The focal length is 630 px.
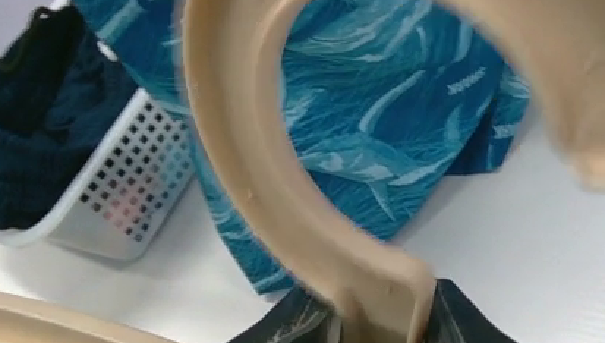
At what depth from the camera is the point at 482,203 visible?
39.1 cm

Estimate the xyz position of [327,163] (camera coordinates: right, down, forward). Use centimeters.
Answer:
(1.5, -0.4, 36.0)

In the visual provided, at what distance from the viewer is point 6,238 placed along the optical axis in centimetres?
46.8

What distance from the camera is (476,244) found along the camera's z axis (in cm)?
37.6

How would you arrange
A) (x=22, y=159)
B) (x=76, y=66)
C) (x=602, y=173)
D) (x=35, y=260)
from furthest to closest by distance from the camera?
(x=35, y=260)
(x=76, y=66)
(x=22, y=159)
(x=602, y=173)

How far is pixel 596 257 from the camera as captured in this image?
1.075ft

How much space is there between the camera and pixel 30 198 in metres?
0.463

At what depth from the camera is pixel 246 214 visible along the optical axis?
114mm

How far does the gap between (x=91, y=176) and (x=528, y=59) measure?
429 mm

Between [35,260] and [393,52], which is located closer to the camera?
[393,52]

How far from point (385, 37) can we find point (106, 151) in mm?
253

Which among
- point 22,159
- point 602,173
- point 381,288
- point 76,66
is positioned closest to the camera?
point 602,173

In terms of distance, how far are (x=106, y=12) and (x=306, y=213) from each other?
0.207 m

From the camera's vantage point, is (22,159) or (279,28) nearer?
(279,28)

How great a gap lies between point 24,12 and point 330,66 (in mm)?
599

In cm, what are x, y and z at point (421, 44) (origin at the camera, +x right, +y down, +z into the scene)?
(6.2, -6.5, 32.6)

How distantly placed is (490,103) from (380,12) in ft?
0.399

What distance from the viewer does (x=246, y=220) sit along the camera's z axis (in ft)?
0.377

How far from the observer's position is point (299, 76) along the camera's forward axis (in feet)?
1.102

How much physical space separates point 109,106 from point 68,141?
43mm

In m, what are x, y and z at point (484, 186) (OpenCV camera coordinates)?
(0.118, 0.010, 0.397)

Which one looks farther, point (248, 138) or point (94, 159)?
point (94, 159)

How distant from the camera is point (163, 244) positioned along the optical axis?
548mm
